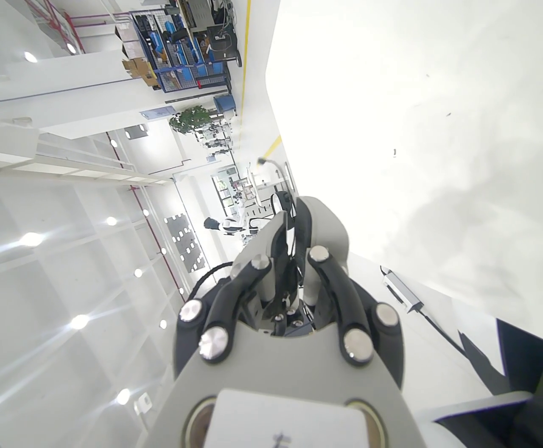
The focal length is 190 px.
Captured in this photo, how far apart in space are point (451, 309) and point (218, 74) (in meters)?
5.361

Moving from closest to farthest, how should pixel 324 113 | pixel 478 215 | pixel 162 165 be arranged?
pixel 478 215 < pixel 324 113 < pixel 162 165

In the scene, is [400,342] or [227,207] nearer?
[400,342]

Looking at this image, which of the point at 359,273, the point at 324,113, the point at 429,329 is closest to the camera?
the point at 324,113

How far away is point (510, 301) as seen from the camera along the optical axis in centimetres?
19.1

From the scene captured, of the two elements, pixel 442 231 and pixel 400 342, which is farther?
pixel 442 231

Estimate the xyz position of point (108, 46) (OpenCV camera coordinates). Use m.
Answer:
(-4.653, -4.238, 4.897)

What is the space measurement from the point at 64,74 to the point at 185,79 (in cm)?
233.1

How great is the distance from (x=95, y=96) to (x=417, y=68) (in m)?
6.155

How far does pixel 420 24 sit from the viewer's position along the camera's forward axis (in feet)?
0.609

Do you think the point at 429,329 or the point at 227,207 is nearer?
the point at 429,329

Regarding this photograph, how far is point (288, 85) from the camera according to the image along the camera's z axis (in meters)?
0.500

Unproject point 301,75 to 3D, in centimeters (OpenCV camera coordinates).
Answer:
(3.1, -29.9, 42.1)

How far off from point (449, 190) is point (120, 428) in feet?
22.502

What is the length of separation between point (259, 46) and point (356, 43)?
9.104ft

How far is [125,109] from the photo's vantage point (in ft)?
13.788

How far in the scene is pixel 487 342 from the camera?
55.6cm

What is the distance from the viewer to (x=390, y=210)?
12.01 inches

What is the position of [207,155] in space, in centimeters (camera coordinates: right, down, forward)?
(-278.6, -189.3, 654.6)

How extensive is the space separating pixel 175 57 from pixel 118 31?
1181mm

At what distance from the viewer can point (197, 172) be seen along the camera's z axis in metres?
6.618

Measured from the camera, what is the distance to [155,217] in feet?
21.826

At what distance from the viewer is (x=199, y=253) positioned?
23.111 ft
